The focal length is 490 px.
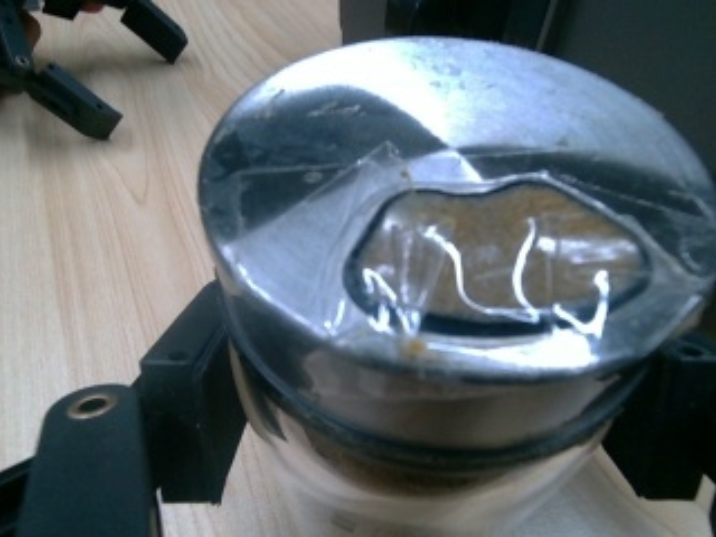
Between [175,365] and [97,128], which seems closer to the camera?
[175,365]

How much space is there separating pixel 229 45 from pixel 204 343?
327 mm

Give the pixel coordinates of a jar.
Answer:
[464, 291]

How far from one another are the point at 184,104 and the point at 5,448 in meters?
0.209

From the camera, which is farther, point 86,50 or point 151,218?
point 86,50

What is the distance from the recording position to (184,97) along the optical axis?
0.298 meters

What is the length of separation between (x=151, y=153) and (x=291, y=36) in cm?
16.0

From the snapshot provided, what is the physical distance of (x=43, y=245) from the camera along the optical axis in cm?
21.6

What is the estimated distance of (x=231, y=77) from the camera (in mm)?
316

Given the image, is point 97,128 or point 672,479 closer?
point 672,479

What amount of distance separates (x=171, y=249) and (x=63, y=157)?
0.097 meters

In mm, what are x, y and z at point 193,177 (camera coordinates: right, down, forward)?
(-84, -46, 249)

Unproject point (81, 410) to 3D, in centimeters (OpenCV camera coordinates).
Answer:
(-3.7, 1.9, 6.5)

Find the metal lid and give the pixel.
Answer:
[336, 135]

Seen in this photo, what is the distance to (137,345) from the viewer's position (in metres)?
0.185

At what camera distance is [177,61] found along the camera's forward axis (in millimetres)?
328

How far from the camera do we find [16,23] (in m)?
0.237

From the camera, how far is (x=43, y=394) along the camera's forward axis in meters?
0.170

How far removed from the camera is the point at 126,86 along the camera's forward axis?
30.6 centimetres
